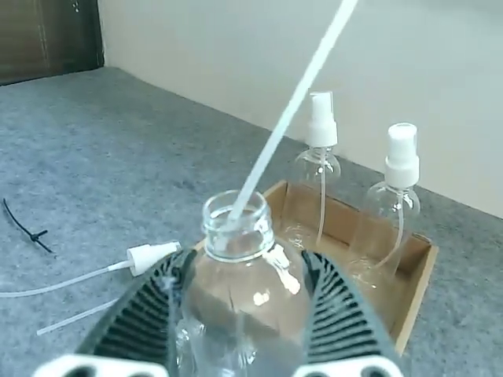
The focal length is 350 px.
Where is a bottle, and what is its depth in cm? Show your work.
Position in the image: (245, 300)
Edge pixels: (184, 283), (310, 283)
Span in pixels = 310 - 184 = 126 px
True span ≈ 3.8 cm
Distance = focal length × true span / span in pixels = 350 × 3.8 / 126 = 10.6 cm
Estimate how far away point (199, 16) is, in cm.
54.9
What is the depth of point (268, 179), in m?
0.433
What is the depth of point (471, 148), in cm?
41.0
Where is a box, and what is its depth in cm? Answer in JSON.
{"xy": [341, 216], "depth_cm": 33.8}
